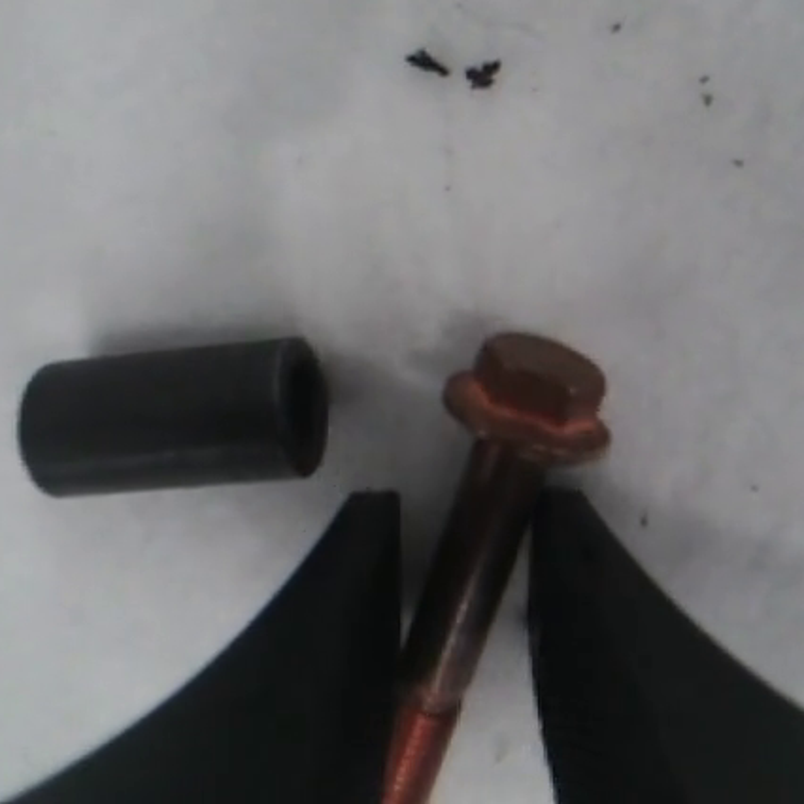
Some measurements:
How wide must the gripper open to fit around the black sleeve at (x=172, y=416)? Use a full sentence. The black sleeve at (x=172, y=416) measures 1.7 centimeters across.
Estimate the actual length of the black sleeve at (x=172, y=416). Use a full sentence. Physically, the black sleeve at (x=172, y=416) is about 3.6 centimeters in length.
What's the depth of the copper bolt at (x=487, y=502) in this frame? Use a full sentence. The z-distance from the camera to the copper bolt at (x=487, y=502) is 10.5 centimeters.
